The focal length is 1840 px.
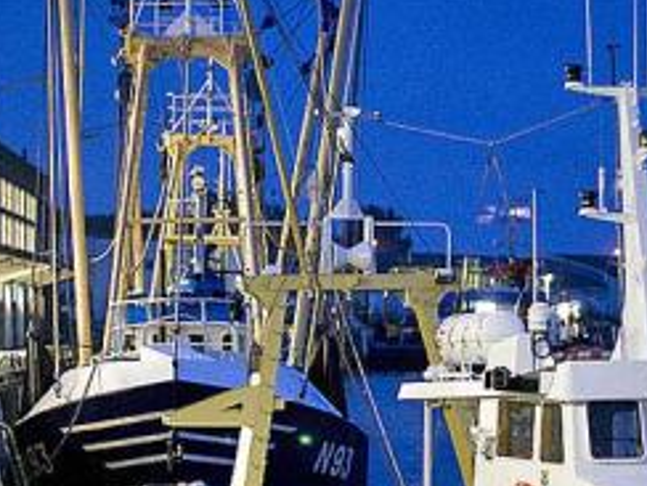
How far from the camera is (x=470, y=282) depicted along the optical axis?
768 inches

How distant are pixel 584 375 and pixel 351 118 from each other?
12.5 m

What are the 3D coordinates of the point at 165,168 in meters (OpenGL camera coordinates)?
(-3.96, 1.85, -46.47)

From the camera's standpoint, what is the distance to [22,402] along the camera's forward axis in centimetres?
4555

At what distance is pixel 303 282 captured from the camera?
18.2m

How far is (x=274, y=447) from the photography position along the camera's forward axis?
26.3 m

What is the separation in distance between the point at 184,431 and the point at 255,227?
767cm

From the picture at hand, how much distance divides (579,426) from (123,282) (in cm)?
1890

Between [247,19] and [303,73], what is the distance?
31.5ft

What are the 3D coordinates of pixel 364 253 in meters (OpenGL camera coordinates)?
(0.43, -0.11, -19.29)

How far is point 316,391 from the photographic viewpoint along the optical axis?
29204 millimetres

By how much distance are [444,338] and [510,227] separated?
2.21 meters

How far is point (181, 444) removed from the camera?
85.1ft

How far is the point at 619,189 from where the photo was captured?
16.3 metres

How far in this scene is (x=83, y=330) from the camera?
3073cm

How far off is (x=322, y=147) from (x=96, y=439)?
212 inches

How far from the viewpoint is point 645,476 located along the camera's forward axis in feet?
45.8

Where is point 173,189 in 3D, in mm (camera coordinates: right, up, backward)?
(-3245, 1141, -40087)
